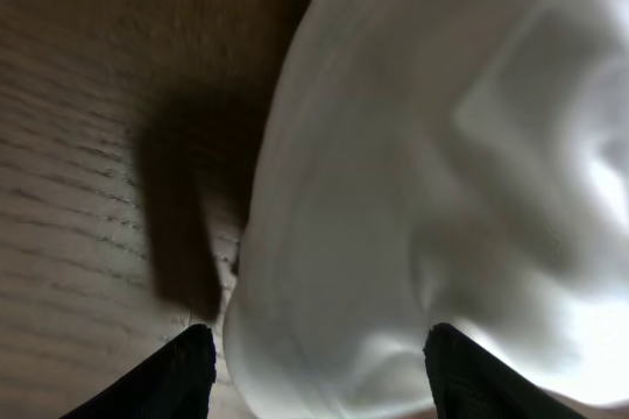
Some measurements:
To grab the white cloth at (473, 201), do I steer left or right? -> right
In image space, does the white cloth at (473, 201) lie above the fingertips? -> yes
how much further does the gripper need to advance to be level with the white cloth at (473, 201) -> 1.5 centimeters
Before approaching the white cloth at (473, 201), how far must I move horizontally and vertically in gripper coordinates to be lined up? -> 3.9 centimeters right and 3.3 centimeters up
